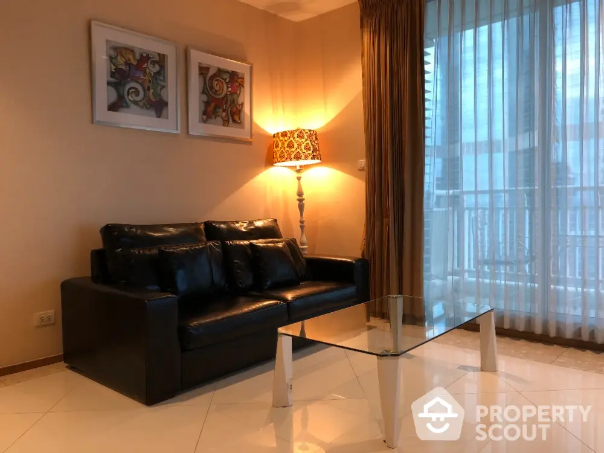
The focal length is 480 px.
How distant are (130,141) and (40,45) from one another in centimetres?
80

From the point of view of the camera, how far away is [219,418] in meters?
2.23

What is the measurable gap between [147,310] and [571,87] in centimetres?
297

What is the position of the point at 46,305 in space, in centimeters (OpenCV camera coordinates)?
(-164, 51, 308)

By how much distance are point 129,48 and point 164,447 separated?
271 centimetres

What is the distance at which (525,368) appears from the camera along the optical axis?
112 inches

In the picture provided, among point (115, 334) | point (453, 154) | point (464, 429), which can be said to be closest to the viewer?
point (464, 429)

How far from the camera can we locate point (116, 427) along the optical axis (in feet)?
7.07

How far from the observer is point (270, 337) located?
2953 mm

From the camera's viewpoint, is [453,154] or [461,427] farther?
[453,154]

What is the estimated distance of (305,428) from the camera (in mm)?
2137

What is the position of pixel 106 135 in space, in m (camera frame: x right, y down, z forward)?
(-1.36, -0.63, 3.35)

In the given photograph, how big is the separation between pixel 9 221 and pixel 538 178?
344 centimetres

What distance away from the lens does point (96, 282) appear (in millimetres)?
2838

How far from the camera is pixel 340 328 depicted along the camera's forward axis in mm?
2414

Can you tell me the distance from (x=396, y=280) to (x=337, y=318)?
4.79ft

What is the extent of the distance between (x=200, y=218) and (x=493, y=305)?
238 cm

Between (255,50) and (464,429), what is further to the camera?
(255,50)

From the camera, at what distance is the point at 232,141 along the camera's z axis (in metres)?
4.19

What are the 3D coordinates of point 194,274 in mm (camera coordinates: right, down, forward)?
(-685, 305, 3049)

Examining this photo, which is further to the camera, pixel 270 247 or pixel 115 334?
pixel 270 247

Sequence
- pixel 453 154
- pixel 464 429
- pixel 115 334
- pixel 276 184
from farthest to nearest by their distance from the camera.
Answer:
1. pixel 276 184
2. pixel 453 154
3. pixel 115 334
4. pixel 464 429

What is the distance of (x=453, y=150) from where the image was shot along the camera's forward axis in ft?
12.3
